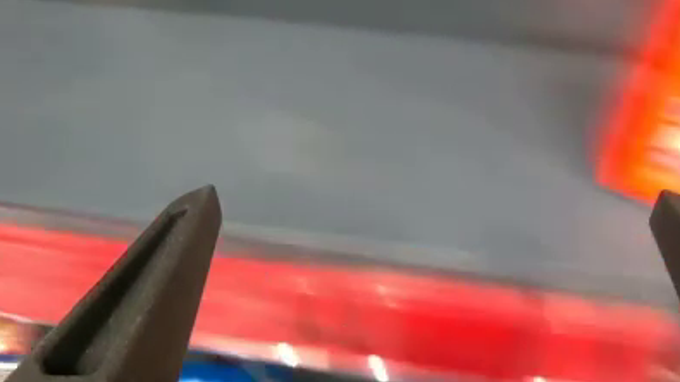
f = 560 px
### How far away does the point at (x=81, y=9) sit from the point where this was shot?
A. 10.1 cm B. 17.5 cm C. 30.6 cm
C

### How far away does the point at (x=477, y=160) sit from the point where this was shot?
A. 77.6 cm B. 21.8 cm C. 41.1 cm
B

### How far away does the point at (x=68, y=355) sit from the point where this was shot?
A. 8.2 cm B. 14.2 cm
A

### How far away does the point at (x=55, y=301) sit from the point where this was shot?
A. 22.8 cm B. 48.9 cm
A

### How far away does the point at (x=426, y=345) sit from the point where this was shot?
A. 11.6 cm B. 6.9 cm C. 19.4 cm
C

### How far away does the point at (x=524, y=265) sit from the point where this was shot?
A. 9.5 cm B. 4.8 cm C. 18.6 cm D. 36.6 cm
C

